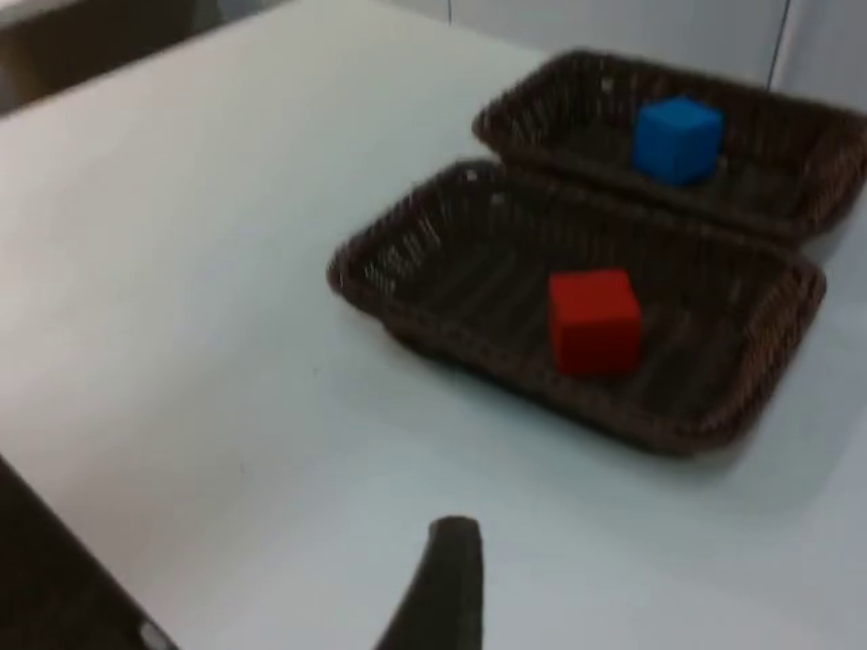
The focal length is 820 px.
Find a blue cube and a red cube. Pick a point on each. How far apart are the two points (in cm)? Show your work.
Blue cube: at (676, 140), depth ≈ 65.7 cm
Red cube: at (595, 321), depth ≈ 50.6 cm
Gap in the image plane ≈ 17.5 cm
Depth gap = 65.7 − 50.6 = 15.1 cm
Straight-line distance = √(gap in the image plane² + depth gap²) = √(17.5² + 15.1²) = 23.1 cm
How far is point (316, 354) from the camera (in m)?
0.588
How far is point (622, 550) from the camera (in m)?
0.458
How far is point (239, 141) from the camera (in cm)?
82.0
